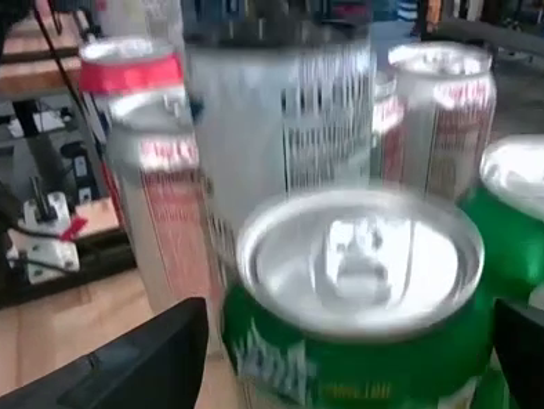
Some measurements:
Query: Which direction, right or left, is a sideways-moving arm going if it passes over the silver-topped can @ <442, 69> before the green Sprite can @ <356, 344>?
Result: left
Query: Which would survive longer if the image were gradually cropped from the right: the green Sprite can @ <356, 344> or the silver-topped can @ <442, 69>?
Result: the green Sprite can
Query: If the green Sprite can @ <356, 344> and the silver-topped can @ <442, 69> were lined up directly in front of the lens without changing how far each is from it, which would stay fully visible, the green Sprite can @ <356, 344> or the silver-topped can @ <442, 69>?
Result: the green Sprite can
